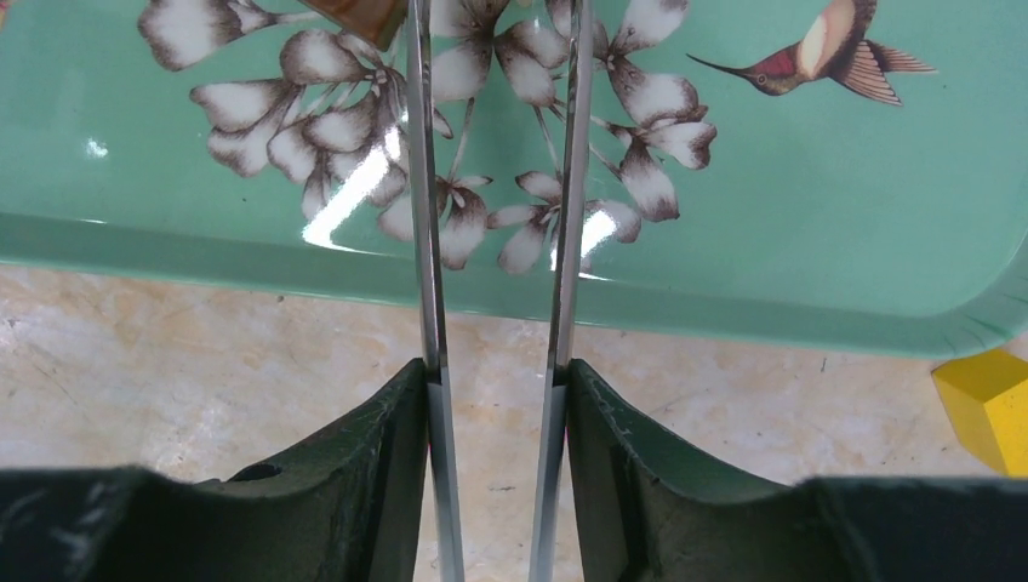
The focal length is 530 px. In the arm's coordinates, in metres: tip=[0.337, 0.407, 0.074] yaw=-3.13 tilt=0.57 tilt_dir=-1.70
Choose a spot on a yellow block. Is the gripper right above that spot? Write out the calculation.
Yellow block: at (983, 381)
Spot straight below the gripper: (492, 317)
Error right in the image ~ 0.196 m
Error up in the image ~ -0.030 m
Image right, in the arm's axes = (cos(yaw), sin(yaw)) = (cos(-3.13), sin(-3.13)) = (-1.000, -0.012)
Image up, in the arm's axes = (-sin(yaw), cos(yaw)) = (0.012, -1.000)
Move = error right * image right + error up * image up = 0.196 * (-1.000, -0.012) + (-0.030) * (0.012, -1.000) = (-0.196, 0.028) m
Target = tip + move = (0.337, 0.407) + (-0.196, 0.028) = (0.141, 0.435) m
Distance to move = sqrt((-0.196)**2 + 0.028**2) = 0.198 m
Lined up (within 0.02 m)? 0.198 >= 0.02, so no
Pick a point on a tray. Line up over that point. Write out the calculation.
Tray: at (807, 221)
Spot straight below the gripper: (492, 317)
Error right in the image ~ 0.115 m
Error up in the image ~ 0.034 m
Image right, in the arm's axes = (cos(yaw), sin(yaw)) = (cos(-3.13), sin(-3.13)) = (-1.000, -0.012)
Image up, in the arm's axes = (-sin(yaw), cos(yaw)) = (0.012, -1.000)
Move = error right * image right + error up * image up = 0.115 * (-1.000, -0.012) + 0.034 * (0.012, -1.000) = (-0.115, -0.035) m
Target = tip + move = (0.337, 0.407) + (-0.115, -0.035) = (0.222, 0.372) m
Distance to move = sqrt((-0.115)**2 + (-0.035)**2) = 0.120 m
Lined up to begin with (within 0.02 m)? 0.120 >= 0.02, so no
